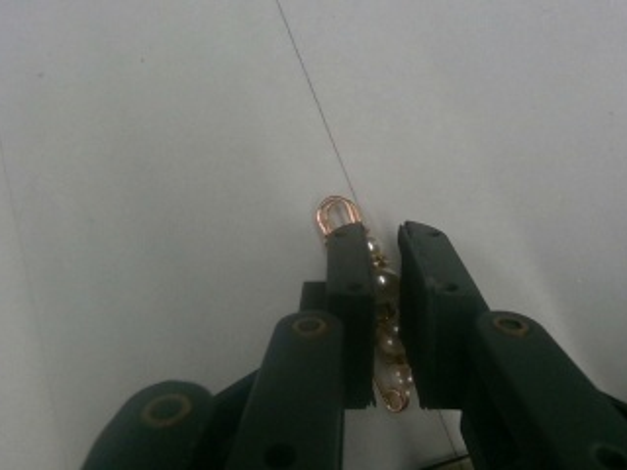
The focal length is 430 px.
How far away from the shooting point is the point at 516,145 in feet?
0.385

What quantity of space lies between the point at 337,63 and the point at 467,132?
0.143ft

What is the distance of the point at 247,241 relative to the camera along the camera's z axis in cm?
11.9

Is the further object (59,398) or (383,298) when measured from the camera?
(59,398)

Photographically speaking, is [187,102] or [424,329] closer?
[424,329]

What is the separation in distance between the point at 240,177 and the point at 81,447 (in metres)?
0.081

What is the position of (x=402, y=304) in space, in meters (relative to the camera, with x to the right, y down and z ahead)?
(0.019, 0.015, 0.088)

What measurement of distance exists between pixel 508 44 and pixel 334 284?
0.099m

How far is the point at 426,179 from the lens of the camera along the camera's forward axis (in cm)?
11.8

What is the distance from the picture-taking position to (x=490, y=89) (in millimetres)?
121

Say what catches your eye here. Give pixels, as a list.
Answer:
- pearl chain [383, 324]

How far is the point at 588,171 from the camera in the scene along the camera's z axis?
0.114 metres

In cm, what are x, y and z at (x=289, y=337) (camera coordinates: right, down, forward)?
(-0.4, 1.6, 6.6)

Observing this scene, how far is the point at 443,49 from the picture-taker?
12.5 cm

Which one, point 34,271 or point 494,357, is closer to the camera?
point 494,357

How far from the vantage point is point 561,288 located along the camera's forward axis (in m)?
0.108

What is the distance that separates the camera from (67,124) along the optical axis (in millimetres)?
131

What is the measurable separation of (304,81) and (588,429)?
111 mm
